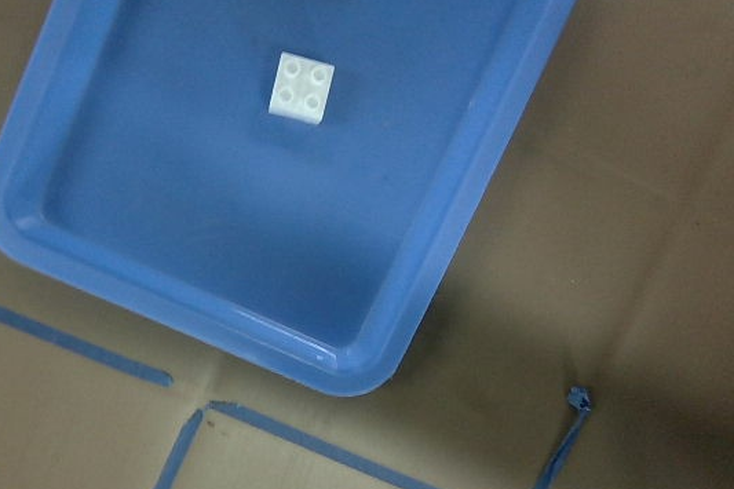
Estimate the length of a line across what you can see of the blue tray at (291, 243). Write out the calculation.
Real span ≈ 27.6 cm
Edge pixels: (48, 14), (478, 198)
Span in pixels = √((478 − 48)² + (198 − 14)²) = 468 px
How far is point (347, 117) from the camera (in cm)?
41.0
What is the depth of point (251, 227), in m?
0.417
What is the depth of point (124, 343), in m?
0.427
